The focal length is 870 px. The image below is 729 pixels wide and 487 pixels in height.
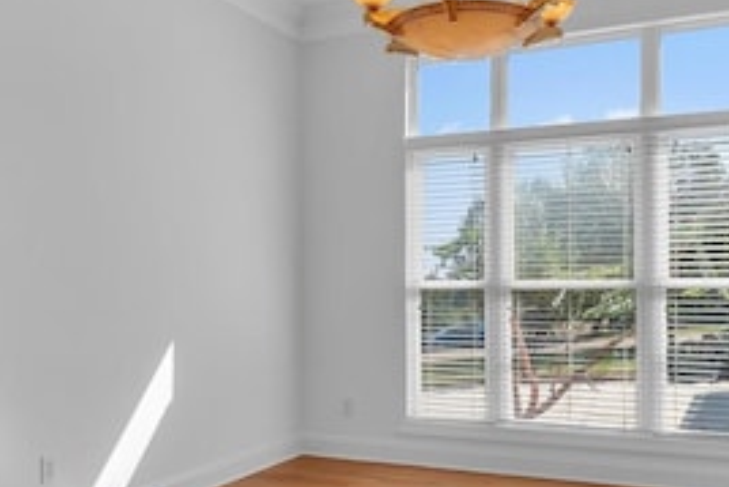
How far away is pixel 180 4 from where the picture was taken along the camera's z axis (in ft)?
17.0

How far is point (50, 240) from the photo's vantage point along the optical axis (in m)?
4.08

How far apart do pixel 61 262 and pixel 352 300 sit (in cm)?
245

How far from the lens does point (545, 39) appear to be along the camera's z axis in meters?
3.20

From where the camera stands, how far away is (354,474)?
18.3ft

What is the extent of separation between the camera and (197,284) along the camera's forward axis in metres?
5.18

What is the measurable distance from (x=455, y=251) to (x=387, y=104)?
1.13m

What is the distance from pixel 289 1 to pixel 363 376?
267 centimetres

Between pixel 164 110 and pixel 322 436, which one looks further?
pixel 322 436

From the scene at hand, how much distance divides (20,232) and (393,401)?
2932mm

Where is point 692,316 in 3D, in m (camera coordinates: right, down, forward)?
(1.96, 0.45, 5.21)

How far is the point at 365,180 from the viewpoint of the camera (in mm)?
6172

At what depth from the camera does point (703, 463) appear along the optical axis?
5.11m

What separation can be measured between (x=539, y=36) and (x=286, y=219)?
10.9 ft

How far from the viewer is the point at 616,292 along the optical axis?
5.40 meters

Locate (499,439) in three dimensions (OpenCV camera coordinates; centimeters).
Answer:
(88, 130, 563)

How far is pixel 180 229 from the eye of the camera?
199 inches

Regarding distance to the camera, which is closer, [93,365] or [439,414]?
[93,365]

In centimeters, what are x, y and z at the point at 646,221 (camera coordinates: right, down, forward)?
(171, -12, 535)

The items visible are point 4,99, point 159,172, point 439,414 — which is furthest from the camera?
point 439,414

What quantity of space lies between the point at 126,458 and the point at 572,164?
326cm

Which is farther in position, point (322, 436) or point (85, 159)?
point (322, 436)

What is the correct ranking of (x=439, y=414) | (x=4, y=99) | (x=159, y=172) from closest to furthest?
(x=4, y=99), (x=159, y=172), (x=439, y=414)
